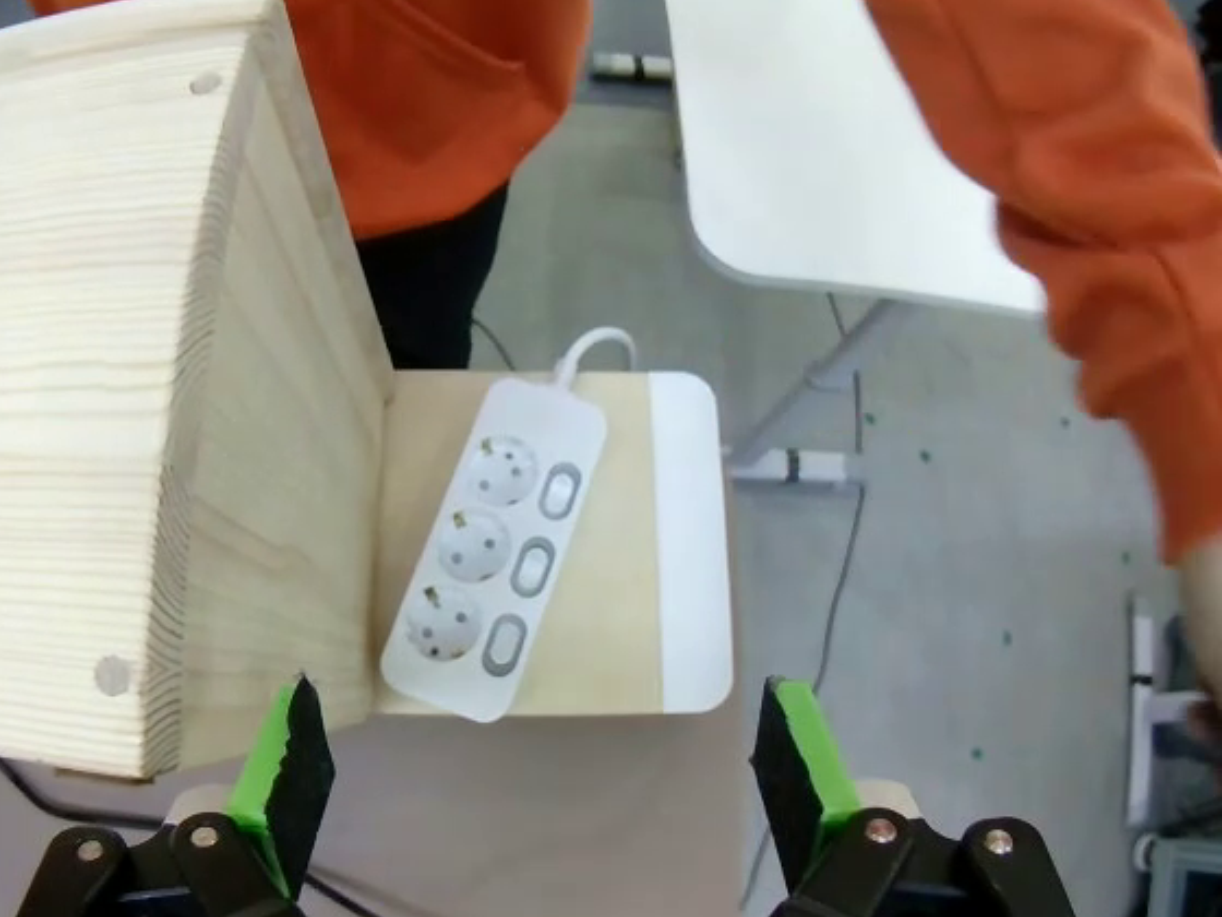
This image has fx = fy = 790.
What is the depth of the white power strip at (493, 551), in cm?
41.2
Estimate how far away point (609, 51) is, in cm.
171.3
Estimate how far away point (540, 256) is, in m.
1.541
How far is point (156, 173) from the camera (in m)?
0.162
